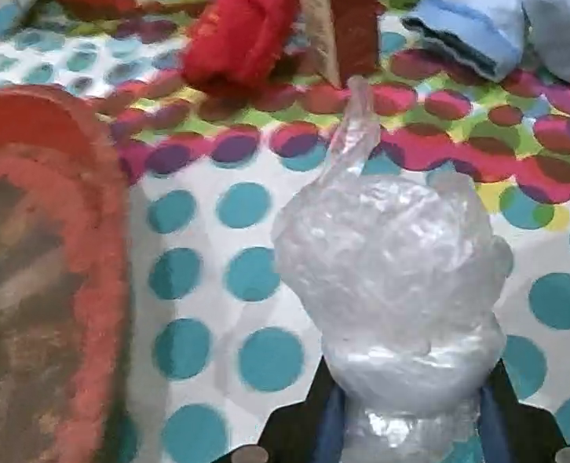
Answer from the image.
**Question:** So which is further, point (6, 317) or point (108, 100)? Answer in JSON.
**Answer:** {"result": "point (108, 100)"}

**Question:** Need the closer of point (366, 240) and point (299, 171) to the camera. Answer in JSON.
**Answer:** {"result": "point (366, 240)"}

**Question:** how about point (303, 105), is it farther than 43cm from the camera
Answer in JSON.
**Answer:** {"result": false}

